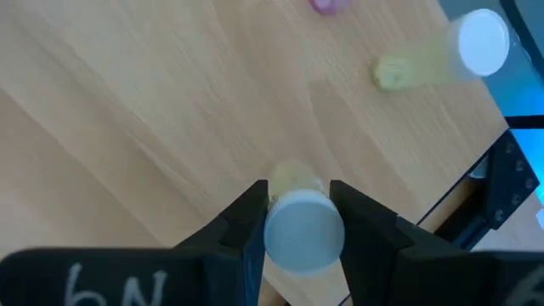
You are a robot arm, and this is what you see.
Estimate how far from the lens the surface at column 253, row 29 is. 14.7 centimeters
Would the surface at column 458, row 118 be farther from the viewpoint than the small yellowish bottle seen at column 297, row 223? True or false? true
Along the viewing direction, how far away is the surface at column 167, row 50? 13.8 centimeters
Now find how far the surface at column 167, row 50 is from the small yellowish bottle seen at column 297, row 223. 10.7 centimeters
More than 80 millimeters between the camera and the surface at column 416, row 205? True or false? true
